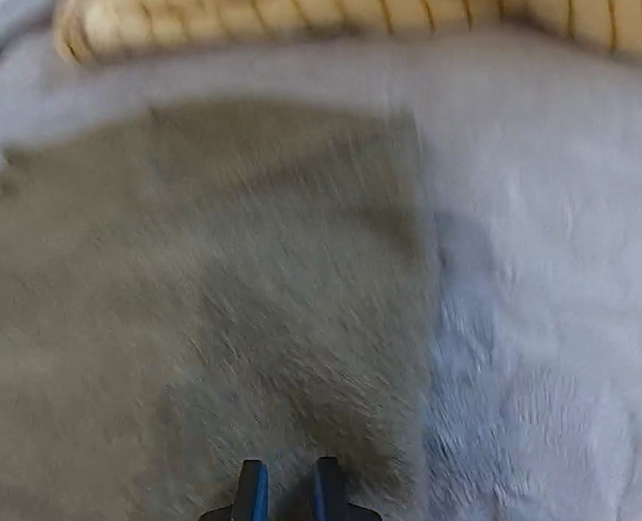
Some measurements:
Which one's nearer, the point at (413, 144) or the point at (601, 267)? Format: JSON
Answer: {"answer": "point at (601, 267)"}
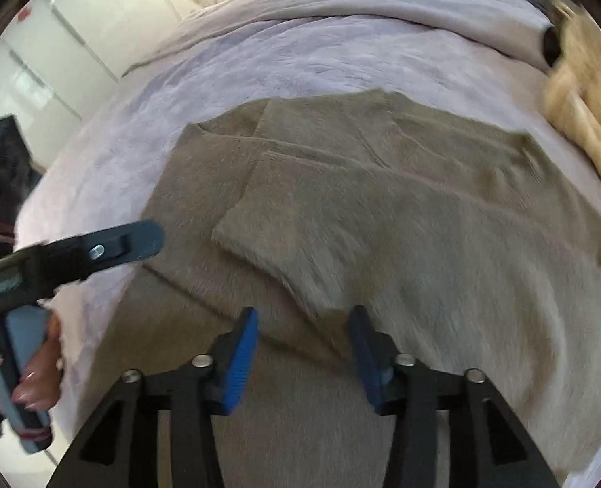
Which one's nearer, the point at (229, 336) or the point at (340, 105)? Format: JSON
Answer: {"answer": "point at (229, 336)"}
